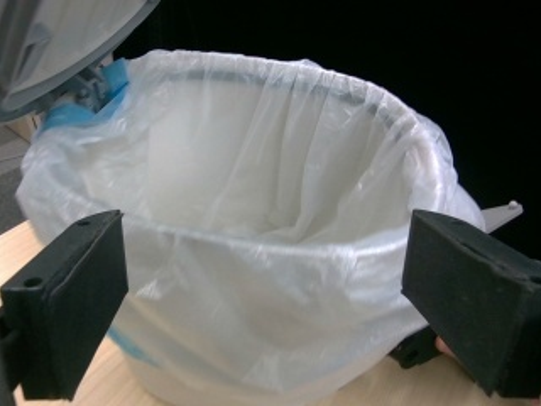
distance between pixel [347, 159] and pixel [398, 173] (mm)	59
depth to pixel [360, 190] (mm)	262
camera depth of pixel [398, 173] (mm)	226
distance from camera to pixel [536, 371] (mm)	71
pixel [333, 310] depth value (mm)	150
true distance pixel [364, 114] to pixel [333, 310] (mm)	163
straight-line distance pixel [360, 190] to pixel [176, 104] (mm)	154
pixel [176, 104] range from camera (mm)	283
